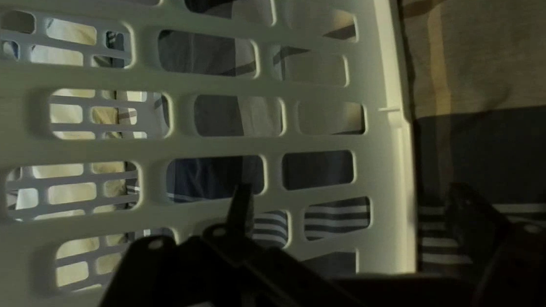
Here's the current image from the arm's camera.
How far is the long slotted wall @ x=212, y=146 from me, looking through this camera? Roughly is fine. About 19 centimeters.
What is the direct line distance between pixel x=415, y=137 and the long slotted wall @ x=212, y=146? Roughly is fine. About 15 centimeters.
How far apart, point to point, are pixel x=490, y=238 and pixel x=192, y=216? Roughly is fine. About 13 centimeters.
